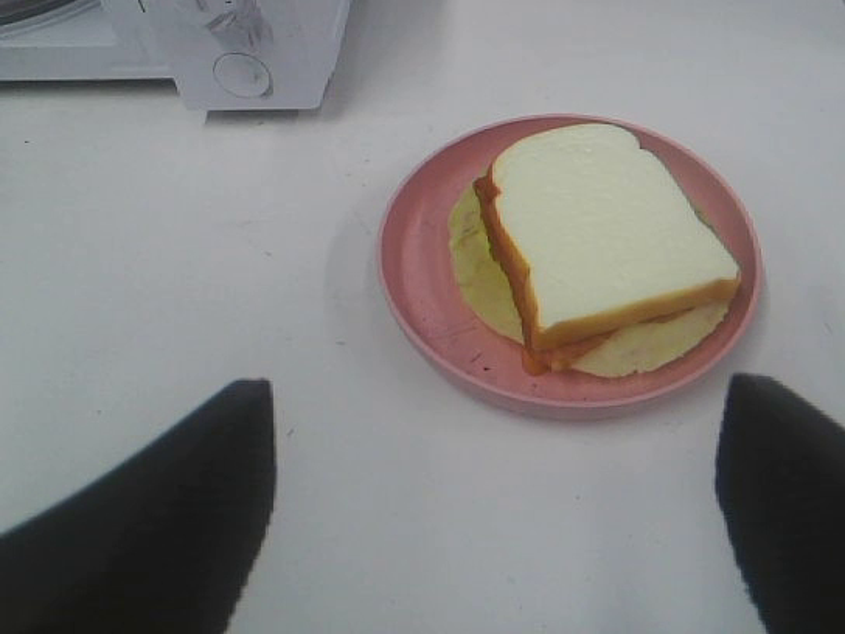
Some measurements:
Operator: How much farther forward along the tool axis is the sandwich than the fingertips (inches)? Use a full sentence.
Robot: The axial distance from the jaws to the sandwich is 10.3 inches.
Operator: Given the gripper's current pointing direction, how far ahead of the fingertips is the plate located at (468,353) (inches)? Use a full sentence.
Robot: Along where the gripper points, the separation between its tips and the plate is 10.3 inches.
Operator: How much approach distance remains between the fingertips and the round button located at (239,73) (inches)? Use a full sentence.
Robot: The forward offset of the round button located at (239,73) from the gripper's fingertips along the gripper's axis is 16.1 inches.
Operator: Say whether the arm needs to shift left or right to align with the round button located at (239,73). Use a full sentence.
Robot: To bring the tool in line with the round button located at (239,73), nudge it left.
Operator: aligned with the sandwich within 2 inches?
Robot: No
